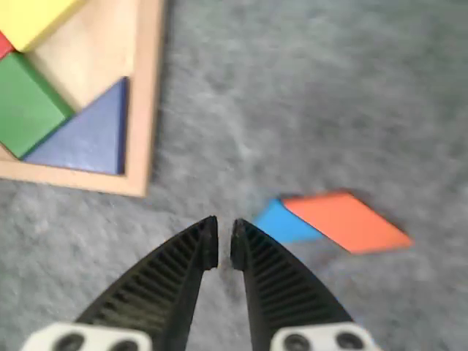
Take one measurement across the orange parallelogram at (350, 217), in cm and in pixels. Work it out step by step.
Physical size: about 2.6 cm
Opposite edges: (334, 241), (361, 202)
Size in the image = sqrt((361 - 334)^2 + (241 - 202)^2) = 47 px
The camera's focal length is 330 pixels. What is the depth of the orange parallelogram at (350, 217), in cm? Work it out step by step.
Depth = focal length * physical size / size in the image = 330 * 2.6 / 47 = 18.3 cm
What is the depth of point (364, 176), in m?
0.173
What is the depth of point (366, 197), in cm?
17.7
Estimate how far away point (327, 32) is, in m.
0.152
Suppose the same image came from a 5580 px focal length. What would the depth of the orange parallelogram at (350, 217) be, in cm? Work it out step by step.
Depth = focal length * physical size / size in the image = 5580 * 2.6 / 47 = 308.7 cm
